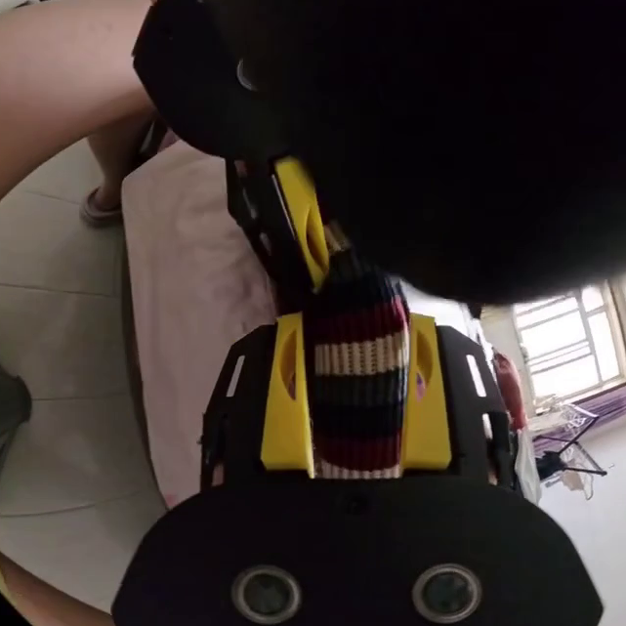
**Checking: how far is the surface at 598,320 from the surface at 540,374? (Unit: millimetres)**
Roughly 1653 mm

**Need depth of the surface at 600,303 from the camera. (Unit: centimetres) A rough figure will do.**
Roughly 354 cm

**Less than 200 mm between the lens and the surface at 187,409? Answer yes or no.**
No

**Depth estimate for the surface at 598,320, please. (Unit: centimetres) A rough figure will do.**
Roughly 357 cm

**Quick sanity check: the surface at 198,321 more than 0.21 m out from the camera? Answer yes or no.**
Yes

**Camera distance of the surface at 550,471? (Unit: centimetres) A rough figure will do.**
Roughly 229 cm

